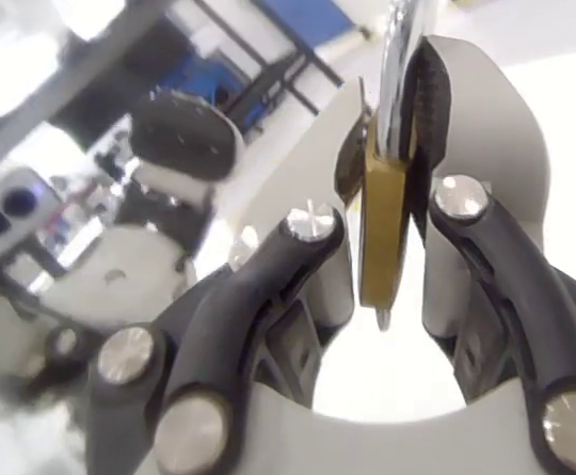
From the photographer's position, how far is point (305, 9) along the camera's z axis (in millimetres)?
4107

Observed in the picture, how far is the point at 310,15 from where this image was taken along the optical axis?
4.133 meters

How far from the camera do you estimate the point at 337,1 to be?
388.2cm

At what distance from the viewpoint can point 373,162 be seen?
113 mm

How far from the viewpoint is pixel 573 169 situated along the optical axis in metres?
0.401

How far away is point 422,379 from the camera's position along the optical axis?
413mm
